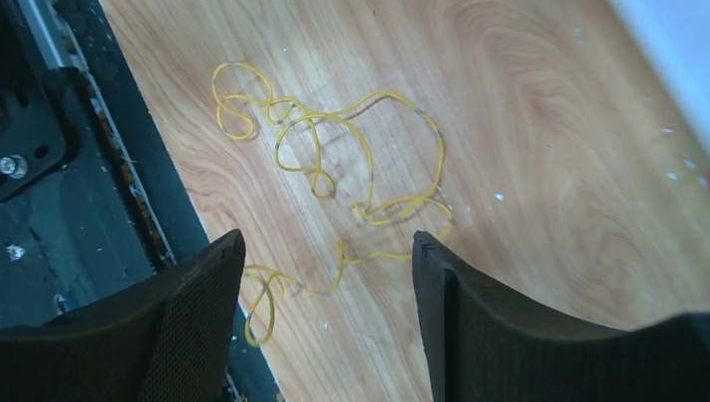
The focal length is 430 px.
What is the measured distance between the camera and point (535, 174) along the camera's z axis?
0.184m

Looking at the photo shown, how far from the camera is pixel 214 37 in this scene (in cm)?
21.6

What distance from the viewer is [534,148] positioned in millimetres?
184

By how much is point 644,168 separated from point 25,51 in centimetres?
32.2

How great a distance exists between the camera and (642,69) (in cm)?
17.2

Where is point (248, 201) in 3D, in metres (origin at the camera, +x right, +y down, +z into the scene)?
(-0.054, 0.000, 0.217)

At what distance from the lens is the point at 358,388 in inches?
8.25

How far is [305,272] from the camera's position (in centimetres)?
21.2

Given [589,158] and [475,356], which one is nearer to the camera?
[475,356]

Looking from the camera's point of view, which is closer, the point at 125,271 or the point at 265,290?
the point at 265,290

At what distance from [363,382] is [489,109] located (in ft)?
0.461

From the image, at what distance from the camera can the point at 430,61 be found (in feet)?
0.628

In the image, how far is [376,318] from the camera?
0.674 feet

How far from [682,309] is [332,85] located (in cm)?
17.6

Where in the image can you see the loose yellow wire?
(317,151)

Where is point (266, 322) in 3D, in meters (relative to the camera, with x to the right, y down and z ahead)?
(-0.045, 0.062, 0.219)

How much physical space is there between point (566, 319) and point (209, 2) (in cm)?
21.8

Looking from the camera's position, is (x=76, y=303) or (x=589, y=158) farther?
(x=76, y=303)
